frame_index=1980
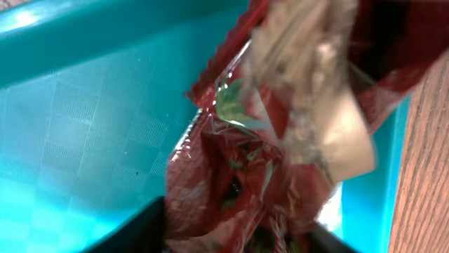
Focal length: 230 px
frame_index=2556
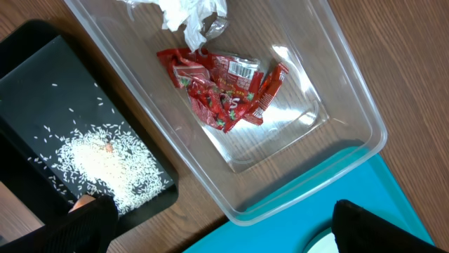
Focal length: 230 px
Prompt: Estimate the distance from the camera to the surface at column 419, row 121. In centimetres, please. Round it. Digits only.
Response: 32

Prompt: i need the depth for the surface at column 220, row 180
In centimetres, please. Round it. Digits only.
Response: 34

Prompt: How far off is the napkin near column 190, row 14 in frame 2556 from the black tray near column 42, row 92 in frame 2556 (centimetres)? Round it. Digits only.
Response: 23

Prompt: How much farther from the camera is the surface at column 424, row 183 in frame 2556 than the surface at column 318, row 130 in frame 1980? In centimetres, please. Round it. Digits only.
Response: 28

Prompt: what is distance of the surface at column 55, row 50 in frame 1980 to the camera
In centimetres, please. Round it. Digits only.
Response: 6

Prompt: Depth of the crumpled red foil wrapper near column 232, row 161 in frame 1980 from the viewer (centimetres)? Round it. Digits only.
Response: 8

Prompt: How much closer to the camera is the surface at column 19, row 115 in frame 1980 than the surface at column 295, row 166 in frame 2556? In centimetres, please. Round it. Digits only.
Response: 26

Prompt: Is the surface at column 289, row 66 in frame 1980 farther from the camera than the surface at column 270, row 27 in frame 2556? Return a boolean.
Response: false

